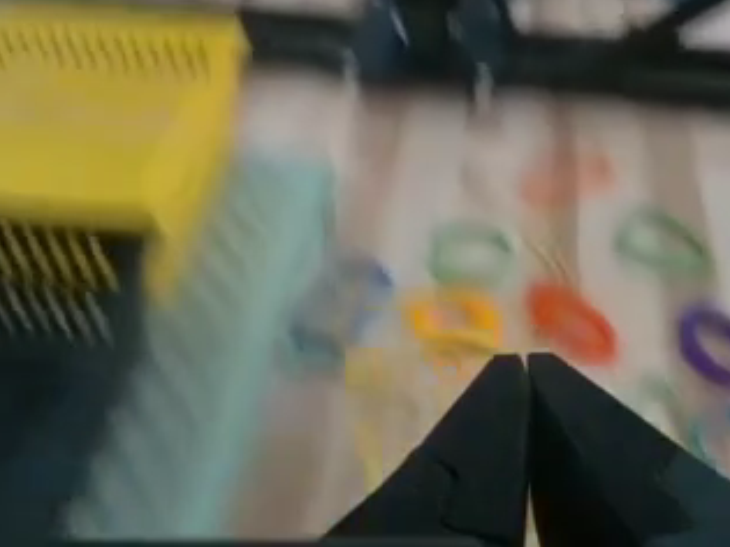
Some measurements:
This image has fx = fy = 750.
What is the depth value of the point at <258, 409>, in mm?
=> 262mm.
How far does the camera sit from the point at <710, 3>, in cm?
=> 52.7cm.
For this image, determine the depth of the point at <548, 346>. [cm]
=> 43.0cm.
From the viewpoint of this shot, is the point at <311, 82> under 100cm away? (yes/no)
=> Yes.
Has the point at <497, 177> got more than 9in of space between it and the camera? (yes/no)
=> Yes.
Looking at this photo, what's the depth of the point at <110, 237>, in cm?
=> 24.8cm.
